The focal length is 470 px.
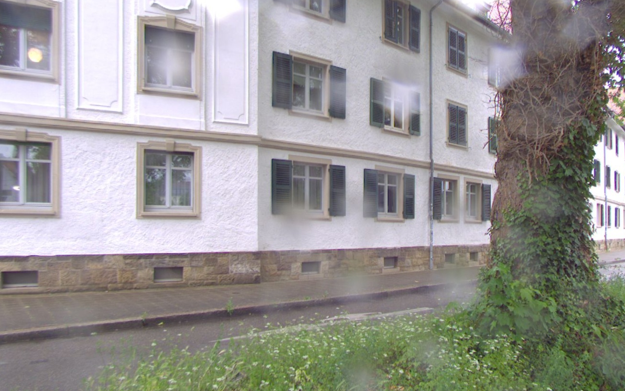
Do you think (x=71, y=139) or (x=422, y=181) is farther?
(x=422, y=181)

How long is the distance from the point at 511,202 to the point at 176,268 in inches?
371

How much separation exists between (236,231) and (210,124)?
9.05 ft

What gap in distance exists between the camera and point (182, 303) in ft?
31.9

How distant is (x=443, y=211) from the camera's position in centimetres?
1873

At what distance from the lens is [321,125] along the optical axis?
1457cm

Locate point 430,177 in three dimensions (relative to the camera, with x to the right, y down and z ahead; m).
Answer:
(4.44, -0.65, 17.57)

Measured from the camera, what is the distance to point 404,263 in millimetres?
16327

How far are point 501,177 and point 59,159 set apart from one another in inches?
400

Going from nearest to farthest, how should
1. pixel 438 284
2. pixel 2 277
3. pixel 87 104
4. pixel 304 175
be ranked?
pixel 2 277 < pixel 87 104 < pixel 438 284 < pixel 304 175

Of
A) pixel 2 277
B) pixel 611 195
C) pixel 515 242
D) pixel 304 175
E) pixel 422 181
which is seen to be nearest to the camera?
pixel 515 242

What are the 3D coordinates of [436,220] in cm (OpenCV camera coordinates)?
(469, 90, 1768)

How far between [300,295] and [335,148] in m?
5.45

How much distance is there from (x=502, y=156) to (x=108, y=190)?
31.8ft

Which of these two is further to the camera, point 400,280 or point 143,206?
point 400,280

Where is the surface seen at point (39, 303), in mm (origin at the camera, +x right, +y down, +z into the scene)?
(-5305, 2049, 9565)

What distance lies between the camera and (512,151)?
4867 millimetres

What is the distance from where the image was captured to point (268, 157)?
13.5 meters

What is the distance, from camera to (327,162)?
14556mm

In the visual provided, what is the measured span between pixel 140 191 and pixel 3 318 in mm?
4400

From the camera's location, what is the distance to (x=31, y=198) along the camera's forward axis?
1174cm

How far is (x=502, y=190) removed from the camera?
16.2ft
